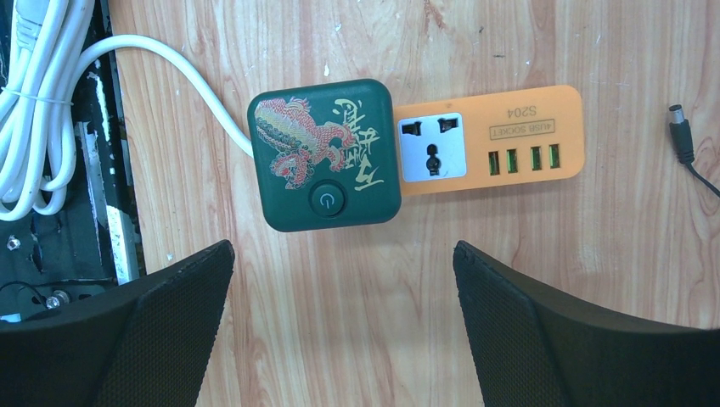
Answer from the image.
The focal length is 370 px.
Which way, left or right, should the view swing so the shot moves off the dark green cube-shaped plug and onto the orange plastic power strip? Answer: Right
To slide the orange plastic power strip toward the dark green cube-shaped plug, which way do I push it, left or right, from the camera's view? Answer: Left
